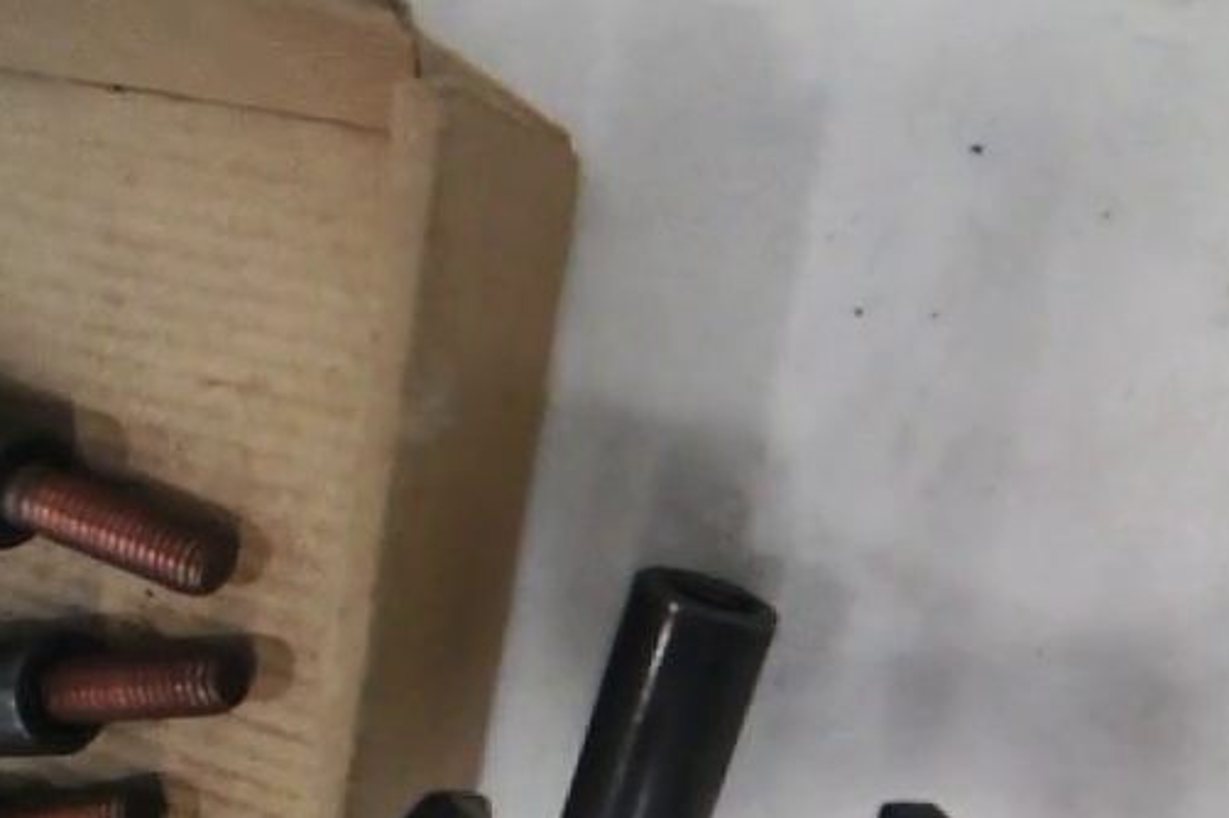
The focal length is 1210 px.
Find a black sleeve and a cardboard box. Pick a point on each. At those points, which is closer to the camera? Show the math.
Black sleeve: at (669, 721), depth ~ 13.9 cm
Cardboard box: at (197, 317), depth ~ 16.6 cm
Comparison: 13.9 < 16.6
Closer: black sleeve
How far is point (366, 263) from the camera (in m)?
0.157
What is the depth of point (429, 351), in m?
0.120
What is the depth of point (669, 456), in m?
0.150
